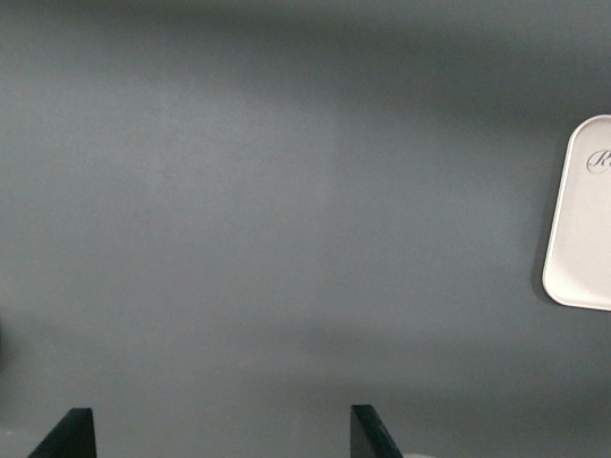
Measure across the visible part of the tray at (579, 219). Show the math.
True size: about 21.0 cm
Edge pixels: (576, 128), (576, 306)
Size in pixels = 306 - 128 = 178 px
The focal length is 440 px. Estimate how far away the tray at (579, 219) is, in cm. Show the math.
Distance from the camera = focal length * true size / size in pixels = 440 * 21.0 / 178 = 51.9 cm
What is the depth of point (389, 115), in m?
0.518
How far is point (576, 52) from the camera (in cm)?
49.9
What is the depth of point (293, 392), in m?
0.562
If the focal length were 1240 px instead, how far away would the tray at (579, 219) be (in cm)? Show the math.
Distance from the camera = focal length * true size / size in pixels = 1240 * 21.0 / 178 = 146.3 cm
